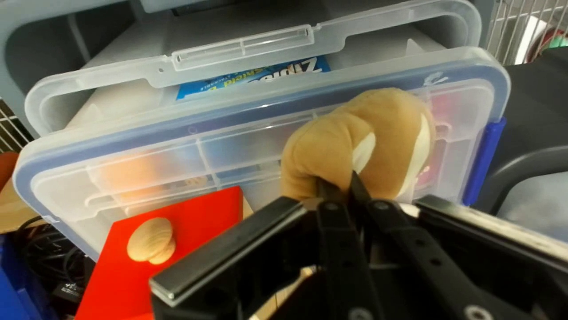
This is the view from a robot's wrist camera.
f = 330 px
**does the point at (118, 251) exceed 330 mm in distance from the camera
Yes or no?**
no

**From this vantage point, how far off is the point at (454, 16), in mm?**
approximately 252 mm

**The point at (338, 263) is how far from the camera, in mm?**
approximately 85 mm

